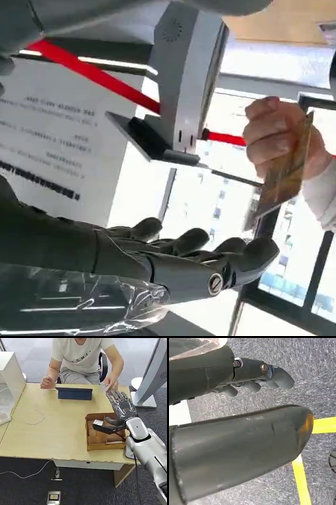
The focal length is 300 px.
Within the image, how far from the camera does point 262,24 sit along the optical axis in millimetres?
456

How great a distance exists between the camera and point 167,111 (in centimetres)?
122.6

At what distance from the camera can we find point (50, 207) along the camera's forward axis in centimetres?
345.0

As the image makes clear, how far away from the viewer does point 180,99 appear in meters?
1.203

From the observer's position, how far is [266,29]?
0.466m
